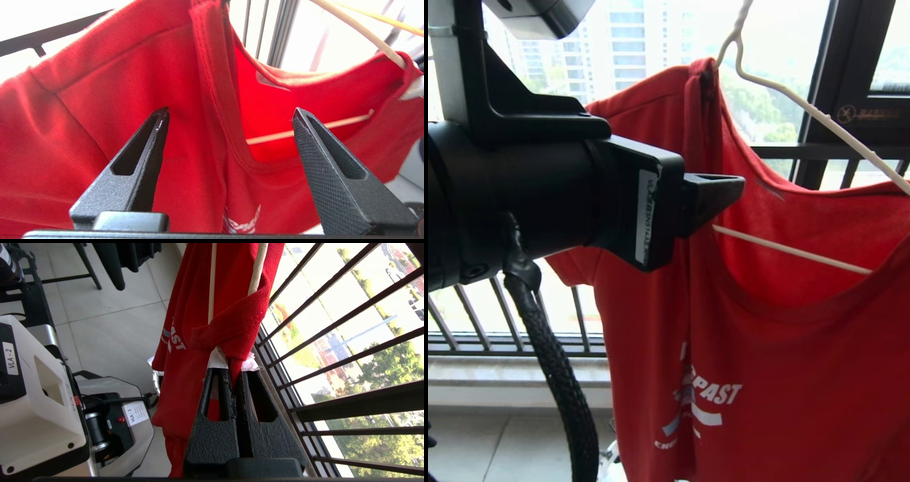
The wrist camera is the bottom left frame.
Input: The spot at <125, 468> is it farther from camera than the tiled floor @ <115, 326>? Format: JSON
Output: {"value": false}
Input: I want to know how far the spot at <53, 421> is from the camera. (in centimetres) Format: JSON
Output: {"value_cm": 27.6}
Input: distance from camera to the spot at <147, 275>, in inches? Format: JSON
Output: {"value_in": 59.6}
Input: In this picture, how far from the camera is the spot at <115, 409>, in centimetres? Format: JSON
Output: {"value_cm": 95.7}
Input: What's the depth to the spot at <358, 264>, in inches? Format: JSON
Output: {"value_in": 24.7}
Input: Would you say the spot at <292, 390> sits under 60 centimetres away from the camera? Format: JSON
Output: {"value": false}
